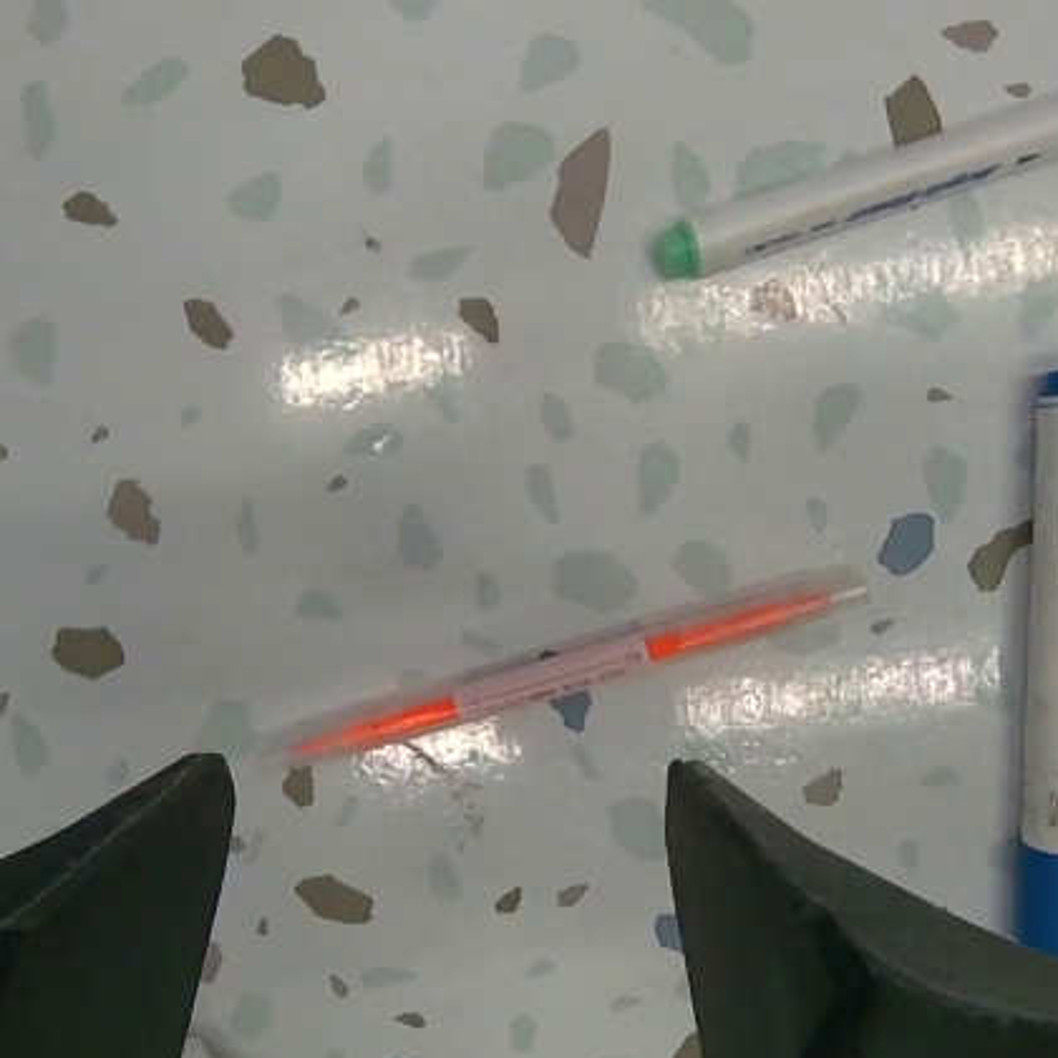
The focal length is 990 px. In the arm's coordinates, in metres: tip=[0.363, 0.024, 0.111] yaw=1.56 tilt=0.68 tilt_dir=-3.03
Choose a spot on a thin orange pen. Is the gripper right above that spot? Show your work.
Thin orange pen: pixel (573, 666)
Where the gripper would land: (499, 643)
Offset right in the image ≈ 0.019 m
Offset up in the image ≈ -0.004 m
Image right, in the arm's axes = (cos(yaw), sin(yaw)) = (cos(1.56), sin(1.56)) = (0.011, 1.000)
Image up, in the arm's axes = (-sin(yaw), cos(yaw)) = (-1.000, 0.011)
Move = offset right · image right + offset up · image up = 0.019 · (0.011, 1.000) + (-0.004) · (-1.000, 0.011) = (0.004, 0.019) m
New position = tip + move = (0.363, 0.024) + (0.004, 0.019) = (0.367, 0.043) m
Distance to move = √(0.004² + 0.019²) = 0.019 m
Lined up (within 0.02 m)? 0.019 < 0.02, so yes
